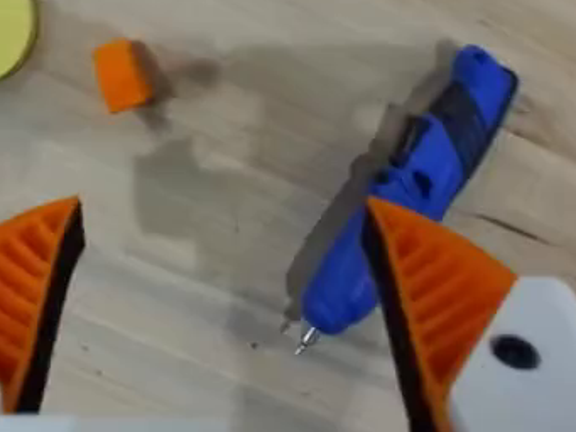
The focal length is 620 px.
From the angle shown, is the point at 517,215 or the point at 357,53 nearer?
the point at 357,53

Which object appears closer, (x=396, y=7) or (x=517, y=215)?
(x=396, y=7)

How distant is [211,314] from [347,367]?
107 mm

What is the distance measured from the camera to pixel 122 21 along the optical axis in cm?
38.1

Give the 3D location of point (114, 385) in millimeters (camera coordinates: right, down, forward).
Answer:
(-126, 123, 442)

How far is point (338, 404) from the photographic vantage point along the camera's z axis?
47.3 centimetres

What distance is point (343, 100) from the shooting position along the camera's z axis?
0.417 m

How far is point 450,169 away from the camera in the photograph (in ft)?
1.307

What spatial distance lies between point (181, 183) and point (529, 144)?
0.239 m

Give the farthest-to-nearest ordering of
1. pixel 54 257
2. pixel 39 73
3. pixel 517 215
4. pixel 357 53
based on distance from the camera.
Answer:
pixel 517 215 > pixel 357 53 > pixel 39 73 > pixel 54 257

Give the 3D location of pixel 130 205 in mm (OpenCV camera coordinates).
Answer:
(-107, -7, 410)

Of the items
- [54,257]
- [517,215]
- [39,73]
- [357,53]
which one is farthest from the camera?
[517,215]

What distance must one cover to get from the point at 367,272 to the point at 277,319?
0.083 meters

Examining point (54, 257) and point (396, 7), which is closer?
point (54, 257)

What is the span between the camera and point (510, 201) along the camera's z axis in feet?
1.488

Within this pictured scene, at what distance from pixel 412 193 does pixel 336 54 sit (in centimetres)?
10.3

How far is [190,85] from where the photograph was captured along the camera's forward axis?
15.65 inches

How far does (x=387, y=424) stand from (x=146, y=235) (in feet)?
0.755

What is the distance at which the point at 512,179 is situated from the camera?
0.450 metres

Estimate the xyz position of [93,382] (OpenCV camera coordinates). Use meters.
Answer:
(-0.140, 0.120, 0.439)

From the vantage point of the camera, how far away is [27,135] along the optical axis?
388 millimetres

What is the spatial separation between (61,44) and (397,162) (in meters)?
0.228

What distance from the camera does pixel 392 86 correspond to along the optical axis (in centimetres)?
42.0
